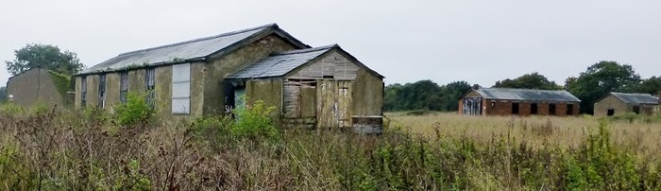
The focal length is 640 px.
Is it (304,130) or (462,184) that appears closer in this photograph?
(462,184)

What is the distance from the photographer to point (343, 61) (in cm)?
1875

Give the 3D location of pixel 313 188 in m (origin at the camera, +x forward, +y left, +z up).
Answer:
(6.02, 0.15, -0.87)

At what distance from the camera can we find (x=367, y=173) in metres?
6.96

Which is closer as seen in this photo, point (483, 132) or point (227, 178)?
point (227, 178)

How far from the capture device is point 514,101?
178 ft

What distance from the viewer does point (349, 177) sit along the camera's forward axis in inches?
260

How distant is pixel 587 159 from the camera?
6.86 metres

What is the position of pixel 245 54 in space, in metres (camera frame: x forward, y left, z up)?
(19.95, 2.66, 1.28)

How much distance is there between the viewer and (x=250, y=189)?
5738mm

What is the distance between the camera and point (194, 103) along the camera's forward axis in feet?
63.8

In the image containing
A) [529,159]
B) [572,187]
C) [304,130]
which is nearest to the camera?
[572,187]

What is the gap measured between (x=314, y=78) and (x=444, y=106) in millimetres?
48301

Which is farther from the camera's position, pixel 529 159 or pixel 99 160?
pixel 529 159

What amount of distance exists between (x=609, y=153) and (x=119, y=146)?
5.37 meters

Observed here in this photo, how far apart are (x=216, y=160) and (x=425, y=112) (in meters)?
51.0

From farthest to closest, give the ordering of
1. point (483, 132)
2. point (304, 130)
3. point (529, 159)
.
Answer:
1. point (483, 132)
2. point (304, 130)
3. point (529, 159)

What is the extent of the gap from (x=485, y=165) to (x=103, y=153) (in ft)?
13.6

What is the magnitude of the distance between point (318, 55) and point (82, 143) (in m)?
11.6

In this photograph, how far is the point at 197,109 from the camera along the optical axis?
19.3m

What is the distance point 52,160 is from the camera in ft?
21.5

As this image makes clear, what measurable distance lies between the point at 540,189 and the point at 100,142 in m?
4.67

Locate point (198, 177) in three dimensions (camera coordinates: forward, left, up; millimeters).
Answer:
(6238, 1281, -794)
